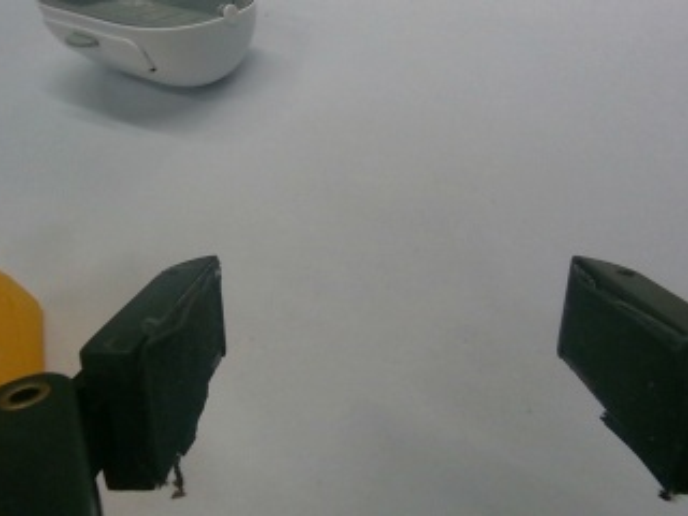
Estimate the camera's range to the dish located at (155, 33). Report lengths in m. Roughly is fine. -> That's 0.25 m.
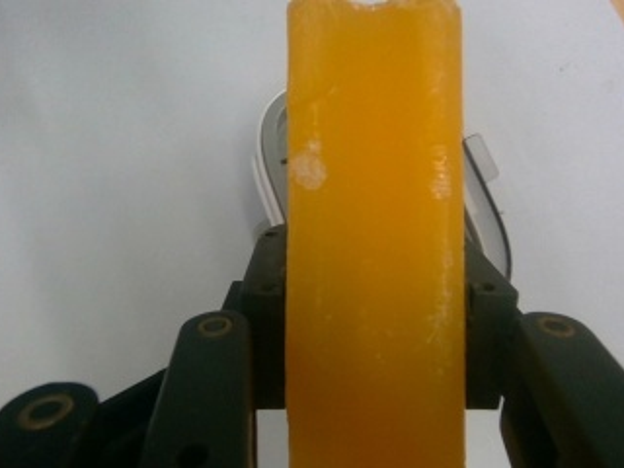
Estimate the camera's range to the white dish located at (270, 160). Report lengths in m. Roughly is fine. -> That's 0.17 m.
